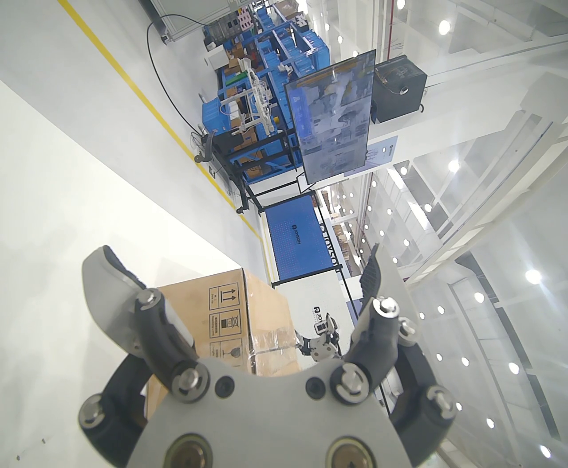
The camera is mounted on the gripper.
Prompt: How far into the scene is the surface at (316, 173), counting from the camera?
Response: 2.88 m

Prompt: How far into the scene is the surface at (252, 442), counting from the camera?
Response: 0.05 m

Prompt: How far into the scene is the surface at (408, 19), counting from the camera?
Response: 3.50 m

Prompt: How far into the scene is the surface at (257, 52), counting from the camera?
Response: 3.97 m

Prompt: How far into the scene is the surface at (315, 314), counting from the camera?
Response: 3.08 m

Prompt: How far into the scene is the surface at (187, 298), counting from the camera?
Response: 0.33 m

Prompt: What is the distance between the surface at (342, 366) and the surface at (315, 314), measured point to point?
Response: 3.26 m

